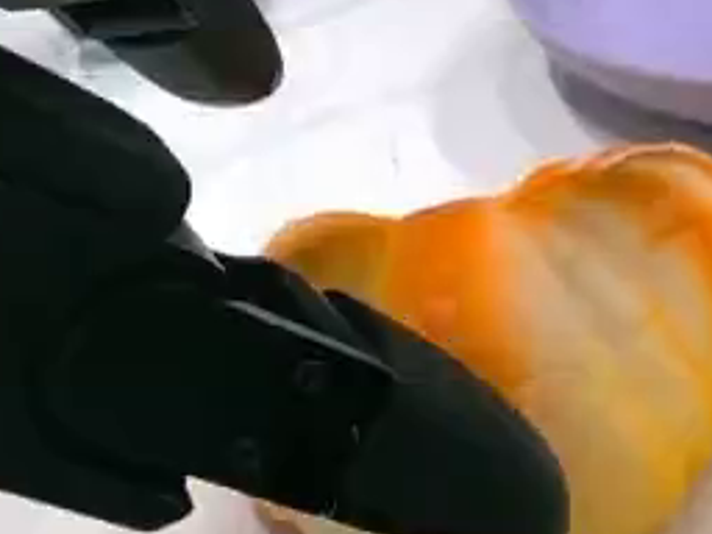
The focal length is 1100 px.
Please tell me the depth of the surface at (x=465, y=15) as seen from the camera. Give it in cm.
36.9 cm or so.
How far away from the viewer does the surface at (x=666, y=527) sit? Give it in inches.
It's about 7.2 in away.
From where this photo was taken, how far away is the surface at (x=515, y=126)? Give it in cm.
About 29.8 cm.
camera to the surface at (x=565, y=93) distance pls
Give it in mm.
304 mm from the camera.
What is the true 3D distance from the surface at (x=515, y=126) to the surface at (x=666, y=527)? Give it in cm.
approx 14.2 cm
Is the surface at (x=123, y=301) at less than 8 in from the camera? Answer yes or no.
Yes
